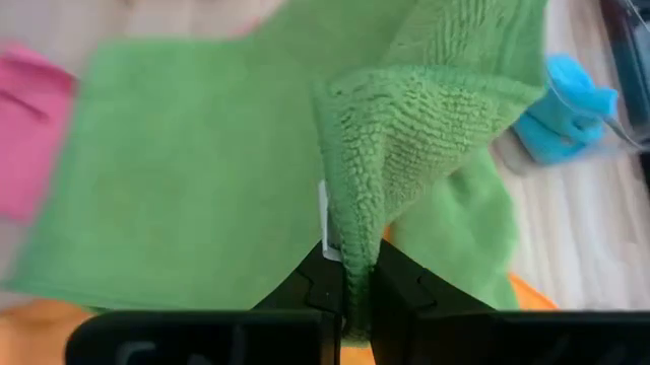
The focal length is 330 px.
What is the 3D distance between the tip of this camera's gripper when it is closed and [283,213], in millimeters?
130

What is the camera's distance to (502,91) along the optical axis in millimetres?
101

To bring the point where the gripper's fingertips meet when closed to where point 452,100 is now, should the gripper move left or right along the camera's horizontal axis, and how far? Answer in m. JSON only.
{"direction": "right", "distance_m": 0.028}

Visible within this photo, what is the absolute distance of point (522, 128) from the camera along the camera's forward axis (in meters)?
0.33

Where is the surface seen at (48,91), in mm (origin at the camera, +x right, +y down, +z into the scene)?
(-184, -63, 219)

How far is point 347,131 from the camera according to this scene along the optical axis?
9.1 centimetres

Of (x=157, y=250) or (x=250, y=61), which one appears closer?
(x=157, y=250)

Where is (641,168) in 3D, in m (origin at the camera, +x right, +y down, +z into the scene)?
(0.391, -0.020, 0.400)

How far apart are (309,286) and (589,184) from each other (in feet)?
1.40

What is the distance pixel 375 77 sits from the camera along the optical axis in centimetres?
9.2

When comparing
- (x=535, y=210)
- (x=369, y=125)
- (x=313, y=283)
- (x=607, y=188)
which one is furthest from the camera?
(x=607, y=188)

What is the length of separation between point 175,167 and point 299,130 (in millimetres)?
94

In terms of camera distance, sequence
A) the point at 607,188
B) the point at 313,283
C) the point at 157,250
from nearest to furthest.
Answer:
1. the point at 313,283
2. the point at 157,250
3. the point at 607,188

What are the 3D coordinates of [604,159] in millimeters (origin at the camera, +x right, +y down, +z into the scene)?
(334, -30, 385)

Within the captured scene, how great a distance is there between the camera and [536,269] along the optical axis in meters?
0.31

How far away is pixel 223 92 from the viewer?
25.2 centimetres

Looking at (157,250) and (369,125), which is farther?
(157,250)

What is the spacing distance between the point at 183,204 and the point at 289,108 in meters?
0.11

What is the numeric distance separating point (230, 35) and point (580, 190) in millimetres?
395

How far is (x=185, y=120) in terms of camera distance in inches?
9.21

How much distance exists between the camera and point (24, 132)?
8.27 inches

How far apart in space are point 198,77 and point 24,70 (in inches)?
4.32

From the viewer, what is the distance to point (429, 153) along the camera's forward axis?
101 mm

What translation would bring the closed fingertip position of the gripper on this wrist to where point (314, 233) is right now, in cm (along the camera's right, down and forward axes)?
(-1.6, 1.6, 12.6)

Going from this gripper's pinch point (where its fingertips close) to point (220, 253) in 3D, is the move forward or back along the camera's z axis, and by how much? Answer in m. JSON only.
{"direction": "forward", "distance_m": 0.105}

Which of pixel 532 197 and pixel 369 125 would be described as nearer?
pixel 369 125

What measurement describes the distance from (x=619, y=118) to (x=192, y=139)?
0.50 meters
